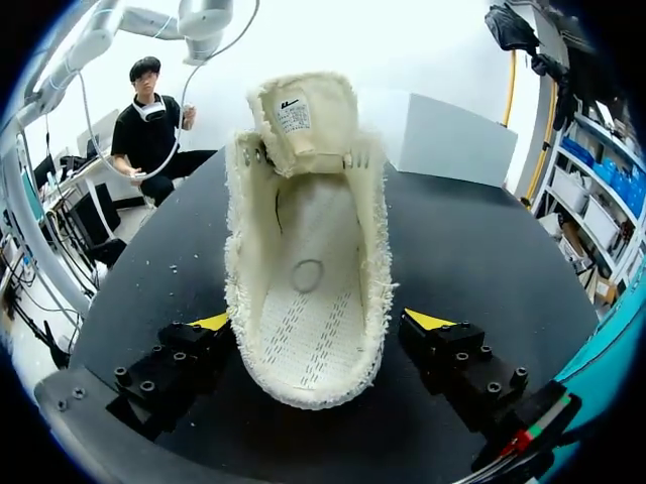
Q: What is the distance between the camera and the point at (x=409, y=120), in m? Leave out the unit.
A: 0.28
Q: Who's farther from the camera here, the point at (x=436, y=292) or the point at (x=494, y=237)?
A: point at (x=494, y=237)
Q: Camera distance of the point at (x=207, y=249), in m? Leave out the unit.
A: 0.18
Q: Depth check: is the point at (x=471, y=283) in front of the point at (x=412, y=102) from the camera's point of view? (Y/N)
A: Y
